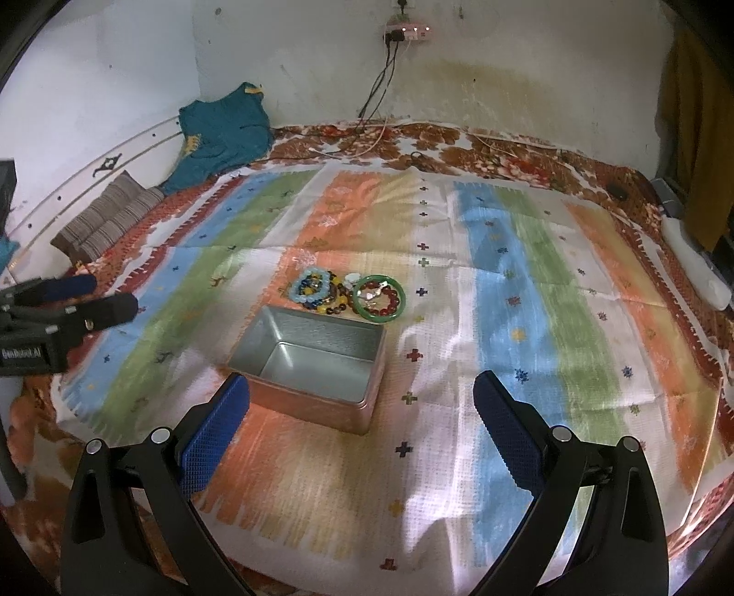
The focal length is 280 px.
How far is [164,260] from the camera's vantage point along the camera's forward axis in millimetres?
487

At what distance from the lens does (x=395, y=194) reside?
61.6 centimetres

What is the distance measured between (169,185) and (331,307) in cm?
83.9

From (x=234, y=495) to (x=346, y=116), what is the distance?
119.6 centimetres

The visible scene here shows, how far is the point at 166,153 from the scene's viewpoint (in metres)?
0.838

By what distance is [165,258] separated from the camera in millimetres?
489

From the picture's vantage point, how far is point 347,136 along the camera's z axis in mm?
907

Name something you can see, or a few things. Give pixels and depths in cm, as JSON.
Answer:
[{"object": "empty rectangular silver tin", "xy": [317, 362], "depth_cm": 32.1}, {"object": "striped bedspread", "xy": [528, 321], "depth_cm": 35.2}]

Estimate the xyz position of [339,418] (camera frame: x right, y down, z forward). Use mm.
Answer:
(-25, 108, 241)

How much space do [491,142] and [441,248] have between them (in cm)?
65.6

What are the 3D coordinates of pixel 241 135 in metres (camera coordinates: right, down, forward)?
(-0.471, -0.623, 0.858)

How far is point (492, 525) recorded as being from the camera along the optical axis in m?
0.178

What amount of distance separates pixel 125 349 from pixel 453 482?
478mm

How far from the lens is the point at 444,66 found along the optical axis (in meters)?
0.721

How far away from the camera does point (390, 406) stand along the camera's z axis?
27.3 centimetres

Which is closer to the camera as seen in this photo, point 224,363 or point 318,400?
point 318,400

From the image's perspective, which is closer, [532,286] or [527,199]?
[532,286]

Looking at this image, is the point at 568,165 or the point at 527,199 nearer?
the point at 527,199
